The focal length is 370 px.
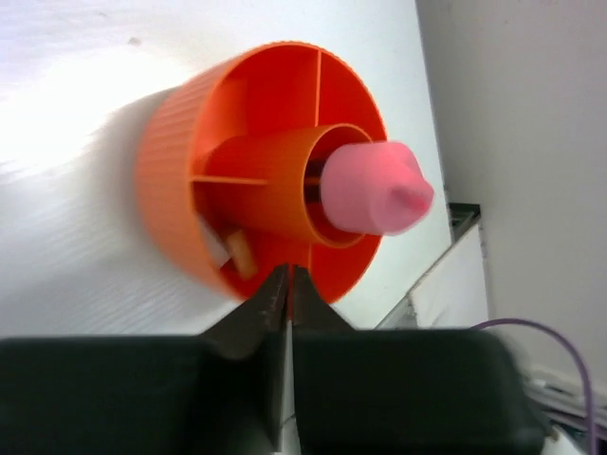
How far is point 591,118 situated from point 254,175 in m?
0.432

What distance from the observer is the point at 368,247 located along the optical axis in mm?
255

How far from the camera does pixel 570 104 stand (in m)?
0.429

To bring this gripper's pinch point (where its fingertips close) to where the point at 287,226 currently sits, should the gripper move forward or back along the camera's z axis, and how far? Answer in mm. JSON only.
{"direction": "forward", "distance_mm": 39}

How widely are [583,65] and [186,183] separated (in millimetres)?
461

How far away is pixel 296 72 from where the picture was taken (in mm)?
211

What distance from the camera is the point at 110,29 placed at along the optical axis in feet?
0.706

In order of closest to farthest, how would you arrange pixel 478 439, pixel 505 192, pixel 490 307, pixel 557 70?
pixel 478 439 < pixel 557 70 < pixel 505 192 < pixel 490 307

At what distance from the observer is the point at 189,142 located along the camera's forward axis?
0.520ft

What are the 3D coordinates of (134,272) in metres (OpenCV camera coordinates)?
(-0.110, 0.028, 0.236)

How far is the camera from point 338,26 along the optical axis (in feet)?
1.119

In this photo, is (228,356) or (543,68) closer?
(228,356)

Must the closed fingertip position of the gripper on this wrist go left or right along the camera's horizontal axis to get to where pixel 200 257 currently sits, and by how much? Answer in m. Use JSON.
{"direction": "left", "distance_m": 0.042}

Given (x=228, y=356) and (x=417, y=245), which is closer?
(x=228, y=356)

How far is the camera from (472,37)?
46.2 centimetres

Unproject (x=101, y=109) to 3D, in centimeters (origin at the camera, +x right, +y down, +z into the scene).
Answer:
(-12.0, -6.9, 21.6)

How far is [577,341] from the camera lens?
56.0 cm

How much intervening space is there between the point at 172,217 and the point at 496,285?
57.9 cm

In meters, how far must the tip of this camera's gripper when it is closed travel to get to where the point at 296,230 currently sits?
0.041

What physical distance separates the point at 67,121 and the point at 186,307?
0.138 meters

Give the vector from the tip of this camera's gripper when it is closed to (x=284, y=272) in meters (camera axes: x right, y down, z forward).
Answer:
(-0.002, -0.002, -0.014)

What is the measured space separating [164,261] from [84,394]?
0.761 ft

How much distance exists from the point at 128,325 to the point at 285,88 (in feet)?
0.584

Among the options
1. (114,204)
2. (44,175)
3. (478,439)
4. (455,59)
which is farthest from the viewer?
(455,59)

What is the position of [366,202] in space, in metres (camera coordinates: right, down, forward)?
(0.025, -0.011, 0.157)

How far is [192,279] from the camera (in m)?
0.264

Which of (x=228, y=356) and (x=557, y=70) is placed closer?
(x=228, y=356)
